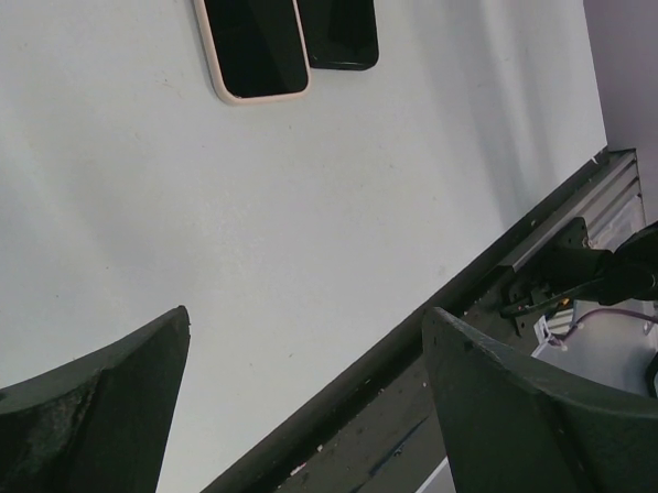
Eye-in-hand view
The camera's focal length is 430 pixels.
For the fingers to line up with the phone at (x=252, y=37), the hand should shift 4 cm to the left.
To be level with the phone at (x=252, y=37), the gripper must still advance 23 cm.
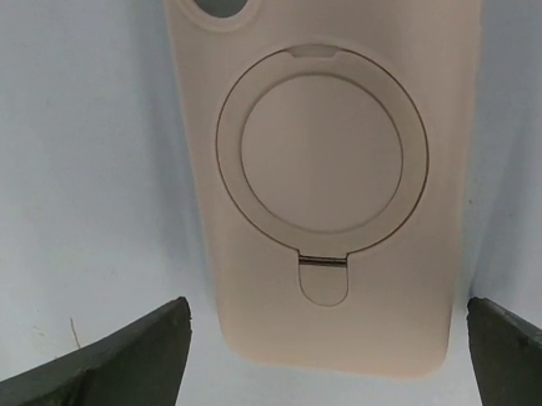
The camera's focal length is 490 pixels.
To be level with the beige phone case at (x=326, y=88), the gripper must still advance 3 cm.
